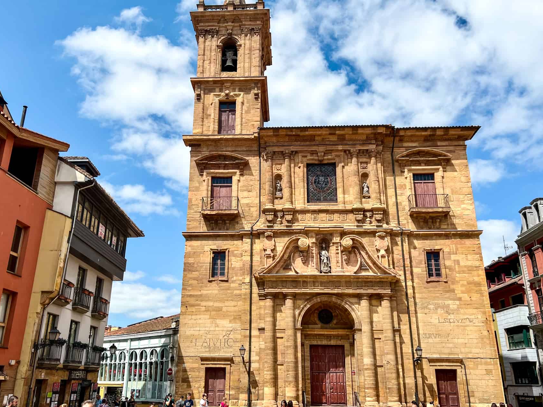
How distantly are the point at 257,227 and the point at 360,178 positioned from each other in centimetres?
693

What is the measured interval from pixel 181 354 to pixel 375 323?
34.7 feet

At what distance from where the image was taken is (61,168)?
23.6 metres

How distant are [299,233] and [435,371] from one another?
10.3 m

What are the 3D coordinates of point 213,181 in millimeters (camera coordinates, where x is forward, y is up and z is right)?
(29576, 1372, -3556)

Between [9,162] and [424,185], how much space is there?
22.5 meters

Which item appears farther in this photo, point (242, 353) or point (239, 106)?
point (239, 106)

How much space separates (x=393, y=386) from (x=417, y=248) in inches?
307

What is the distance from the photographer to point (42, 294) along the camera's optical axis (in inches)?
844

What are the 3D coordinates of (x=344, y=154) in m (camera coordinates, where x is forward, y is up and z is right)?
(29.77, 3.06, 4.53)

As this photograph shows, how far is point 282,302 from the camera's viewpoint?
26502mm

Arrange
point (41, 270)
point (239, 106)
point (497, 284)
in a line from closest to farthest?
point (41, 270), point (239, 106), point (497, 284)

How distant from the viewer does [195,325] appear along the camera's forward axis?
2645 centimetres

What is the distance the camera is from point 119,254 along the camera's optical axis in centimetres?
3070

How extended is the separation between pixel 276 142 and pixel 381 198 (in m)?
7.28

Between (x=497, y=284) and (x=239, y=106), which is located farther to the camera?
(x=497, y=284)

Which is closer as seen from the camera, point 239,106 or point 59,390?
point 59,390

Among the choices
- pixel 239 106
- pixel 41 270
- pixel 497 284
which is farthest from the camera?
pixel 497 284

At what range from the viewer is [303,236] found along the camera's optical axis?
90.8ft

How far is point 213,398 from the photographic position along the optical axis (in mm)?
25335

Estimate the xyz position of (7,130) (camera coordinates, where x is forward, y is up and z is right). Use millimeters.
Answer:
(20296, 3122, -11288)

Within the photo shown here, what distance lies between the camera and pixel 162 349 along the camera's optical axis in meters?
37.7

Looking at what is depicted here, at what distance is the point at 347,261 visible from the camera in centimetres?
2733
